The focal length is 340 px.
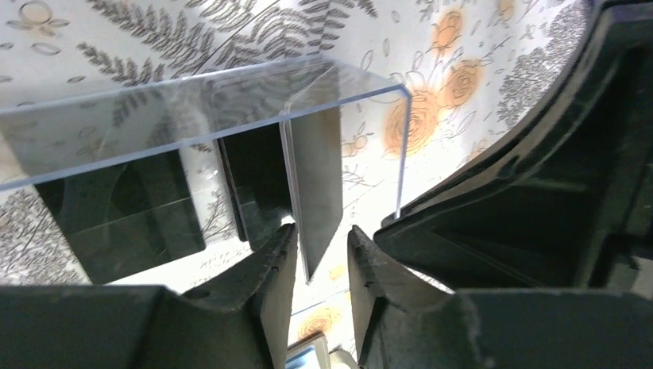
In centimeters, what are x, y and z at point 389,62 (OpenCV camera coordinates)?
(3.4, -6.6, 18.4)

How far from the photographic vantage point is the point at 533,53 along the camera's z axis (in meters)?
0.24

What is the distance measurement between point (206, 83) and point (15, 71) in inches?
2.40

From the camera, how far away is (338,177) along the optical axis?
0.20 meters

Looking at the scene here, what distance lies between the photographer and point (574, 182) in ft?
0.27

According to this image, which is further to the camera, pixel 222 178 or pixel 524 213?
pixel 222 178

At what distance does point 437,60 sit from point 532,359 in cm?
19.6

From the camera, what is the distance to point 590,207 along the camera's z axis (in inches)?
3.32

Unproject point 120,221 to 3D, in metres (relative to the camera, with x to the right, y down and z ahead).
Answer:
(-0.093, 0.017, 0.153)

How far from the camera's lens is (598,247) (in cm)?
8.5

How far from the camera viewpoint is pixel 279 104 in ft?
0.36

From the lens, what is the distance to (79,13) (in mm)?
115

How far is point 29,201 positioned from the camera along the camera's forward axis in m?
0.13

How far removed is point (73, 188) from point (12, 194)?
0.79 inches

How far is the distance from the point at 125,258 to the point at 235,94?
0.333 feet

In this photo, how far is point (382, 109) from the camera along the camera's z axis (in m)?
0.20

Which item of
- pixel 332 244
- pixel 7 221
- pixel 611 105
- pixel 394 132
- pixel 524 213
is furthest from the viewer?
pixel 332 244

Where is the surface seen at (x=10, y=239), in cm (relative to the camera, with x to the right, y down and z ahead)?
(-12.9, 2.2, 13.8)

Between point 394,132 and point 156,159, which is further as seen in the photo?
point 394,132

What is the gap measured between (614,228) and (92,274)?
7.75 inches

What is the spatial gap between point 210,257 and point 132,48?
0.11 m

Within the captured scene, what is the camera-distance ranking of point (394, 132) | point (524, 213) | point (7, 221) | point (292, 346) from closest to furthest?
point (524, 213) < point (7, 221) < point (394, 132) < point (292, 346)
